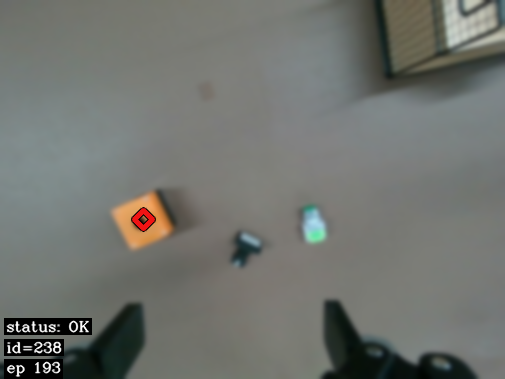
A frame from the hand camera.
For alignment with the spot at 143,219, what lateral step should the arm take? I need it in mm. left 181
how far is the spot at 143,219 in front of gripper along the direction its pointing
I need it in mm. 355
